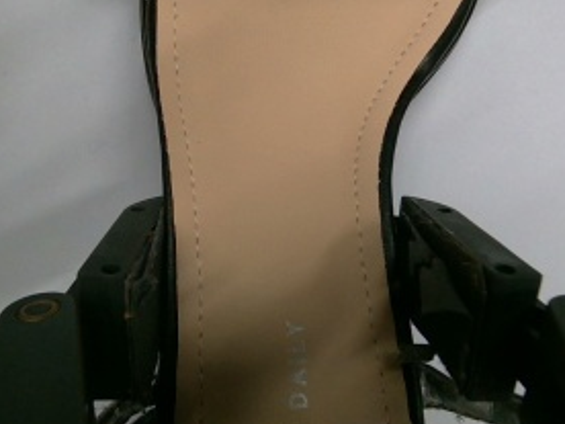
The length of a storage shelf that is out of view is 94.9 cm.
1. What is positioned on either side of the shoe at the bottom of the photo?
The black gripper jaws
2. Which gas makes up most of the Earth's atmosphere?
Nitrogen
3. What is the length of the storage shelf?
94.9 cm
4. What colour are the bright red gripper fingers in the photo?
They are black, not red.
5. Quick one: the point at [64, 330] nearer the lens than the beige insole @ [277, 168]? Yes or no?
yes
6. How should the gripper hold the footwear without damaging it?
Grip it gently by both side edges, avoiding excessive squeezing that could deform it.
